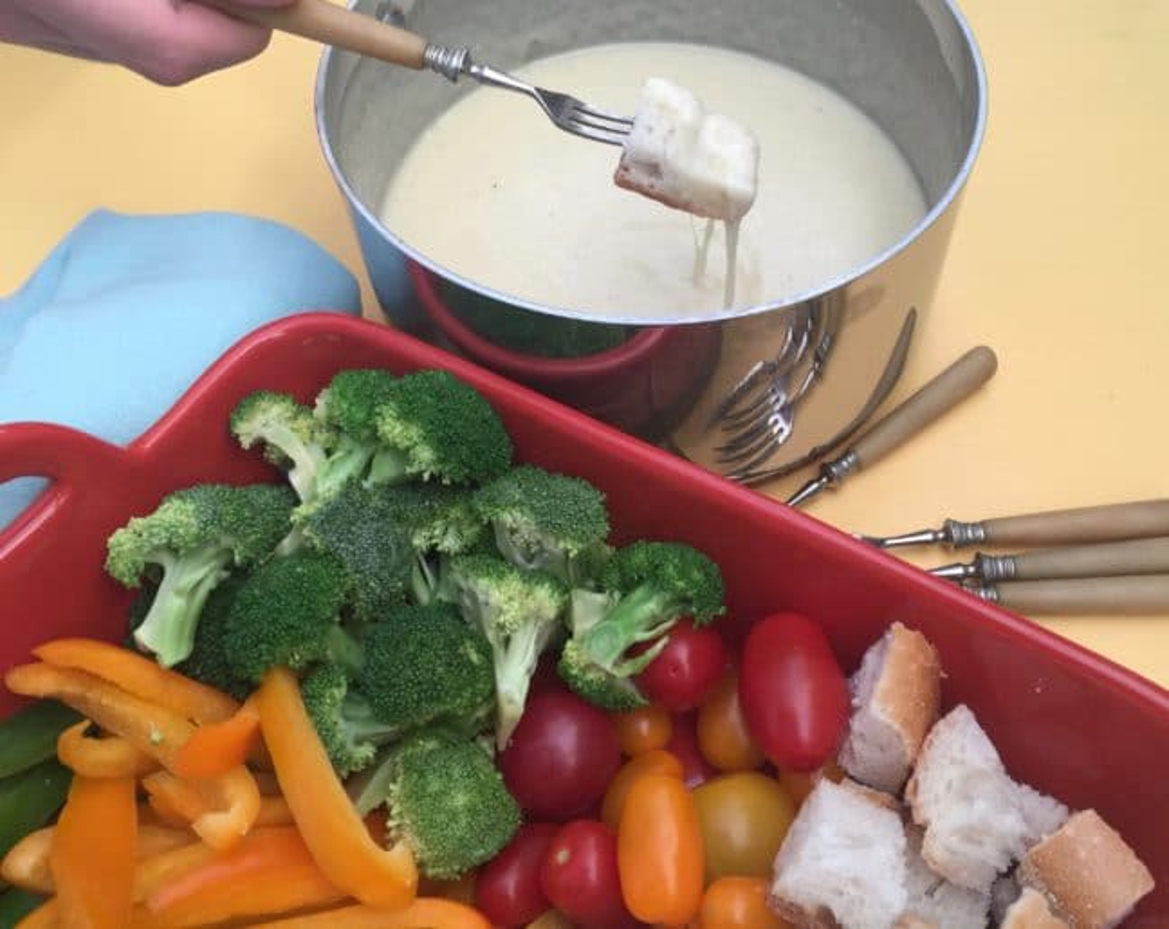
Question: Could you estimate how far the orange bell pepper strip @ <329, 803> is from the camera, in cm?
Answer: 45.7cm, roughly.

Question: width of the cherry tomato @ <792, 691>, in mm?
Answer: 30mm or so.

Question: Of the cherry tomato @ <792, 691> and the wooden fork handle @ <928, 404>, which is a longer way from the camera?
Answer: The wooden fork handle is further.

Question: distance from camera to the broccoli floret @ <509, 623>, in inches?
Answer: 19.2in or so.

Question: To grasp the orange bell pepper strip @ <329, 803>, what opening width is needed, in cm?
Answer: Probably around 1.5cm.

